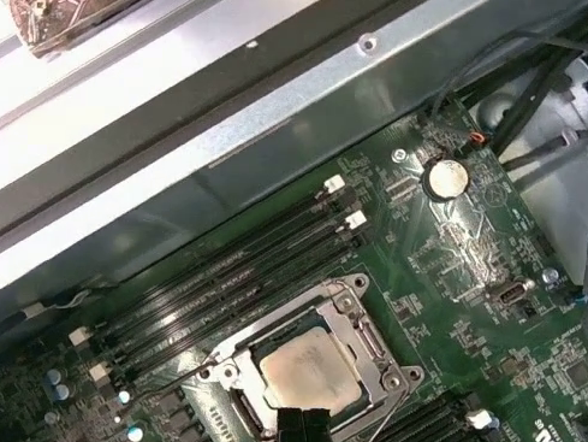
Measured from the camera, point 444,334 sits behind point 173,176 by 145 mm.
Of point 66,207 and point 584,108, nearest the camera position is point 66,207.
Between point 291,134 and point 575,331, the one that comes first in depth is point 291,134.
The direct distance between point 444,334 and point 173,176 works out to 191 mm.
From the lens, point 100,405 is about 241 mm away.
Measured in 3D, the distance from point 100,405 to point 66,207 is 179 mm.
